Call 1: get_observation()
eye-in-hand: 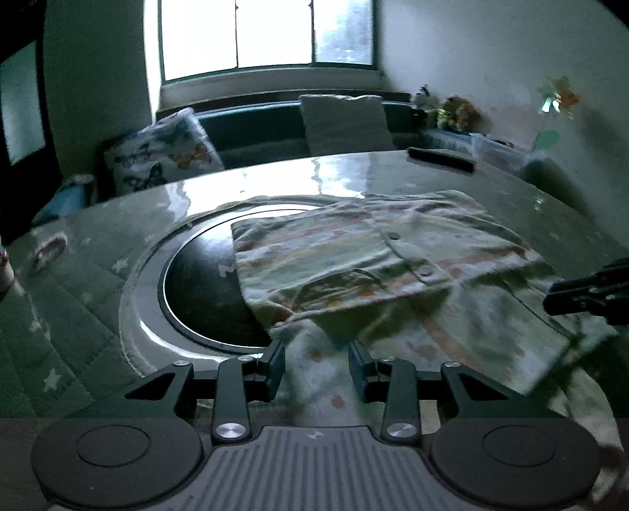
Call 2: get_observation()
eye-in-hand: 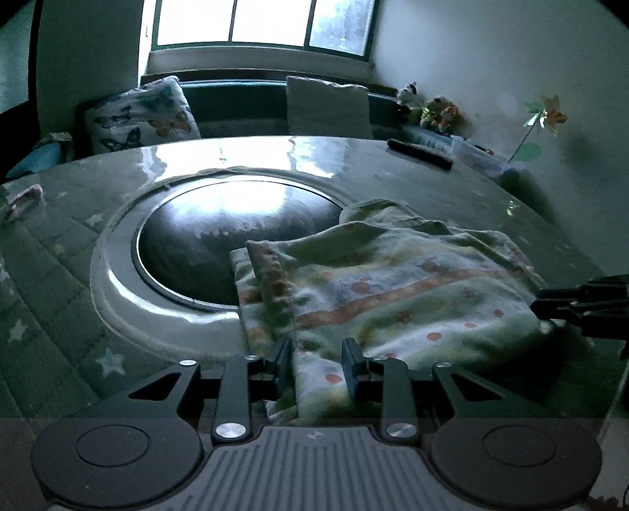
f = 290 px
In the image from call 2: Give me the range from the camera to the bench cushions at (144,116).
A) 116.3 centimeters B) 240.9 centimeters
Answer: A
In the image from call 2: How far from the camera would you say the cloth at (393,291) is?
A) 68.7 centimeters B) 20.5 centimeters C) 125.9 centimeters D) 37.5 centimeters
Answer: B
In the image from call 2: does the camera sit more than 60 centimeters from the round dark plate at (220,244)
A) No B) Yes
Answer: A
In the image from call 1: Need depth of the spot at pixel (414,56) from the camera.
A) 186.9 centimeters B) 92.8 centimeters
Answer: A
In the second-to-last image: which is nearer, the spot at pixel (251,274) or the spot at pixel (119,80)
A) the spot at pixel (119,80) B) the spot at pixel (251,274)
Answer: B
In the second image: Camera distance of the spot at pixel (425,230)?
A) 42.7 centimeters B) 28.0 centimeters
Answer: B
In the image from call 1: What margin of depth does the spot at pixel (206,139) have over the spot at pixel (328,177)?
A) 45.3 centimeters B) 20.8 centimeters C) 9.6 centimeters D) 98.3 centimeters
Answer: D
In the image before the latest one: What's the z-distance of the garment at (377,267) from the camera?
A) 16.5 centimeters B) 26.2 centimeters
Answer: B
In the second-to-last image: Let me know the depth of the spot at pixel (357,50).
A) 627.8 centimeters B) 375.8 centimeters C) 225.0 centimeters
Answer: C
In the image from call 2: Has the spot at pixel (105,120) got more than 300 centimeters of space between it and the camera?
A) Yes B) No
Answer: B
